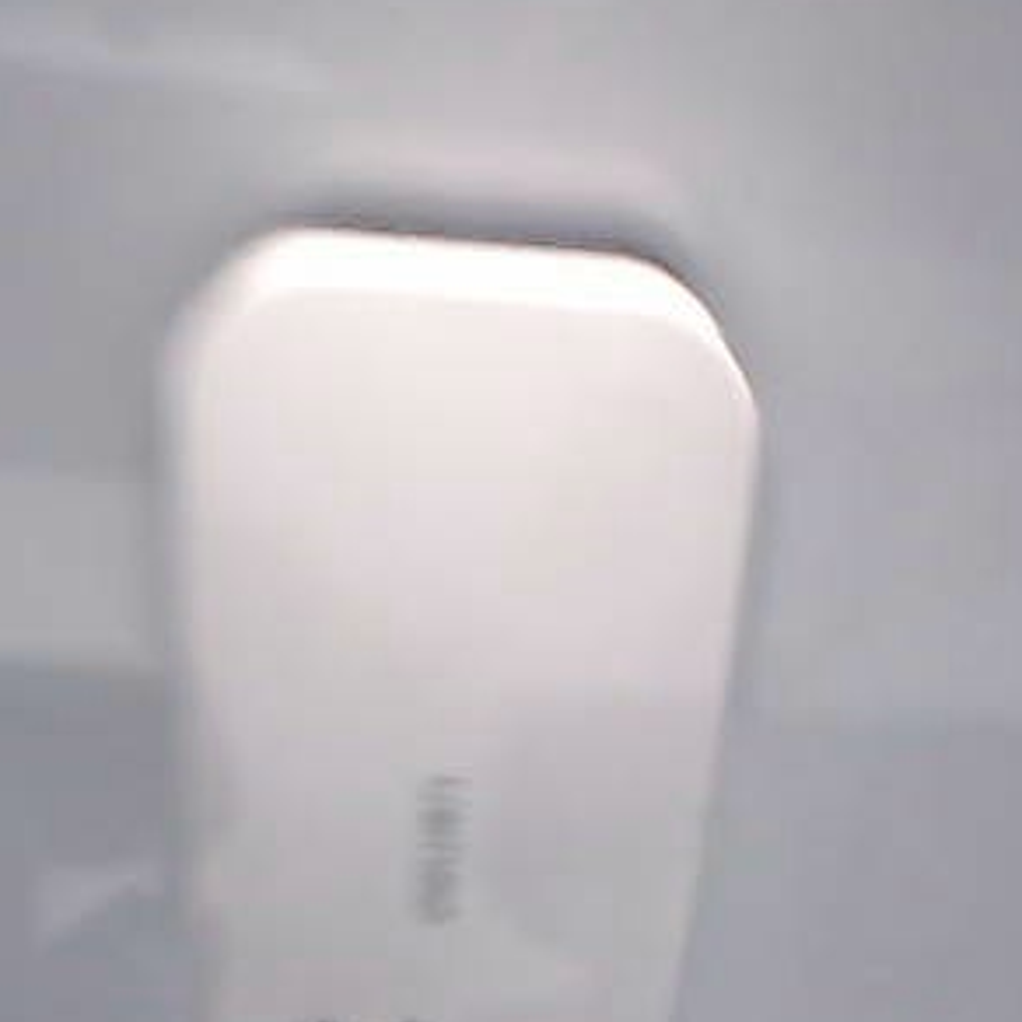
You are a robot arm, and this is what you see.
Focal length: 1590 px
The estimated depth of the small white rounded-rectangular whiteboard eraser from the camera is 17.8 centimeters.
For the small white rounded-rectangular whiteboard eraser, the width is 6.6 centimeters.
